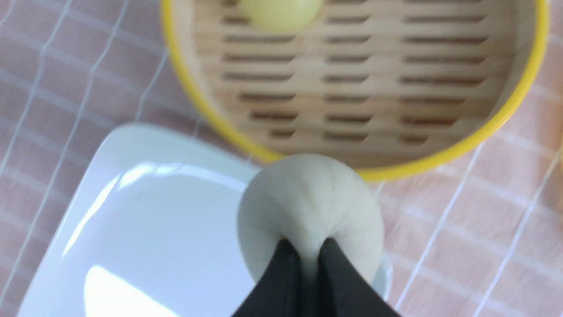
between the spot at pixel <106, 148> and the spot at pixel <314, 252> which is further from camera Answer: The spot at pixel <106, 148>
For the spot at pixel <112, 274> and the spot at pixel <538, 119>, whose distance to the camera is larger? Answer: The spot at pixel <112, 274>
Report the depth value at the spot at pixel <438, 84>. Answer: 25.4 cm
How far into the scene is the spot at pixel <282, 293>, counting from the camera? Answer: 8.4 cm
